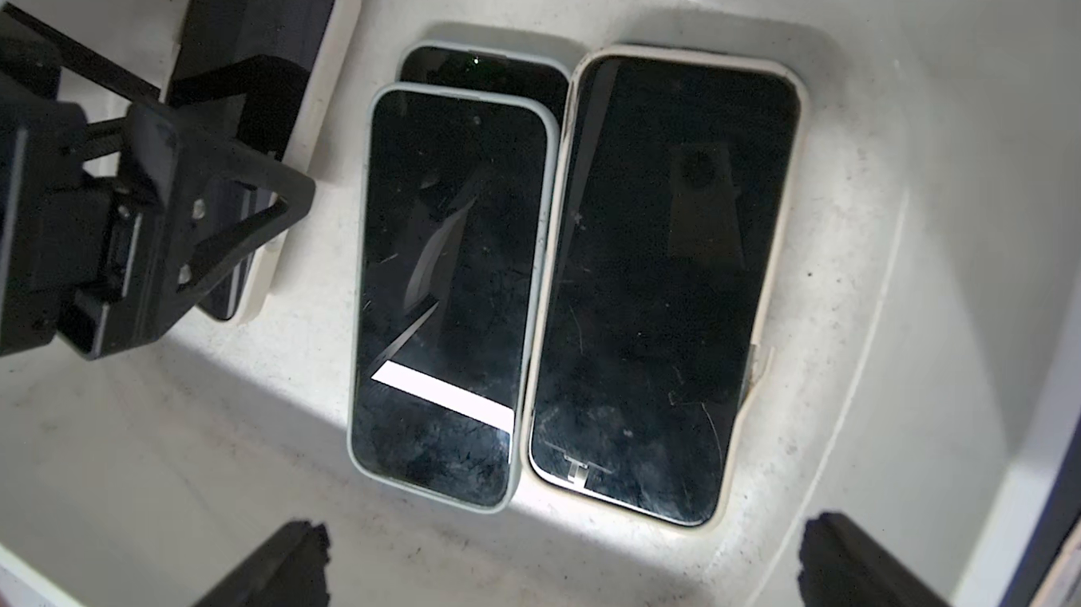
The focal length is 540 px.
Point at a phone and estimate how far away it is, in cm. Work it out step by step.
Position in the image: (464, 149)
Endpoints: (425, 494), (469, 90)
Size in the image = sqrt((469 - 425)^2 + (494 - 90)^2) = 406 px
True size: about 15.2 cm
Distance from the camera = focal length * true size / size in the image = 540 * 15.2 / 406 = 20.2 cm
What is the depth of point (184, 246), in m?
0.168
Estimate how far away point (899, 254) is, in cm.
18.1
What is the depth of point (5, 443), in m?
0.221
